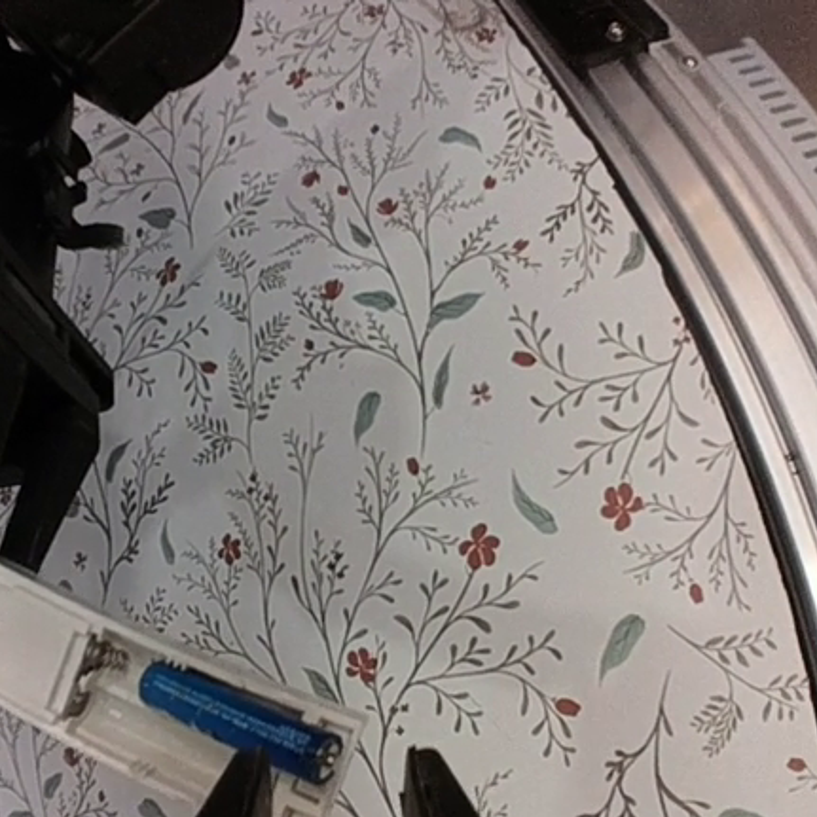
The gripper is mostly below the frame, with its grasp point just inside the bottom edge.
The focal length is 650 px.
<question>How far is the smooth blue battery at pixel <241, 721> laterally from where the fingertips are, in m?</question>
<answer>left 0.018 m</answer>
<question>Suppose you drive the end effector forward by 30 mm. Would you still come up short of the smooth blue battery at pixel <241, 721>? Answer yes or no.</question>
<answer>no</answer>
